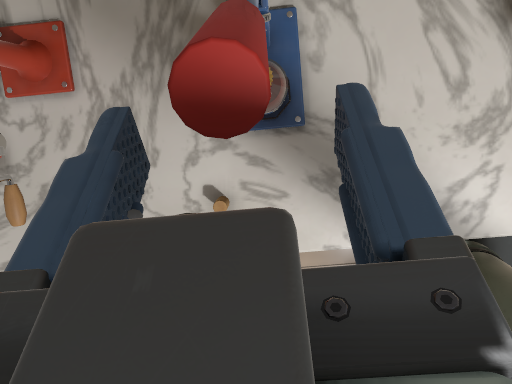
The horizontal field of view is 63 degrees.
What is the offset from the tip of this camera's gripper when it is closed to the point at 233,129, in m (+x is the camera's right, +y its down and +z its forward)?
(0.001, 0.008, -0.048)

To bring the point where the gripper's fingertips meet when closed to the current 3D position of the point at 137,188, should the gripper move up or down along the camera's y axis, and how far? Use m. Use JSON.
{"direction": "down", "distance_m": 0.023}

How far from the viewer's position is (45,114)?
0.72 metres

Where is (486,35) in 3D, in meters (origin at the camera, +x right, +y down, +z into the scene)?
(0.372, -0.252, 0.672)

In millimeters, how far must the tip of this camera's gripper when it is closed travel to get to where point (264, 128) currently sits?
551

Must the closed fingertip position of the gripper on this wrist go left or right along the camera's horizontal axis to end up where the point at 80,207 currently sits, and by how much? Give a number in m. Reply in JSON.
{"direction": "left", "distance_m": 0.039}

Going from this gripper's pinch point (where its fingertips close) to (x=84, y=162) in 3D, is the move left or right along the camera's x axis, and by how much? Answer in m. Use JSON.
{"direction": "left", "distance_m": 0.044}

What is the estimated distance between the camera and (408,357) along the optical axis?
61mm

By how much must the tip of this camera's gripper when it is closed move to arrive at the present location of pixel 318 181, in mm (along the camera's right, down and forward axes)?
(116, 6, 567)

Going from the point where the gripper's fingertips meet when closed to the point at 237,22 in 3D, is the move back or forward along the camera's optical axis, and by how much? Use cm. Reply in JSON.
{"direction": "back", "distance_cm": 3.5}

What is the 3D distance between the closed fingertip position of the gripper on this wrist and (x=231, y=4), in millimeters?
49

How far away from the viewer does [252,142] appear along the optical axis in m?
0.72

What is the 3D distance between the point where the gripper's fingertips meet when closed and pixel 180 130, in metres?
0.58

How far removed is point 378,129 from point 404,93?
2.057 ft

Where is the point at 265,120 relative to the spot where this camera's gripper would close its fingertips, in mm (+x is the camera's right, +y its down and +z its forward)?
(23, -96, 541)

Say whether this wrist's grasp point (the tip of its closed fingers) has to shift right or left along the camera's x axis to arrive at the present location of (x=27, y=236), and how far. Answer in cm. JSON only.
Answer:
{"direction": "left", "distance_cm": 4.9}

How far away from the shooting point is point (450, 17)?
0.67 meters

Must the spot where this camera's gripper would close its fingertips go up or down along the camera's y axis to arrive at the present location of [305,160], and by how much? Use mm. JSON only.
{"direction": "up", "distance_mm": 30}

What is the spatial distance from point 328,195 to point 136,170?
0.60 m

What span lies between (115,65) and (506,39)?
643 mm
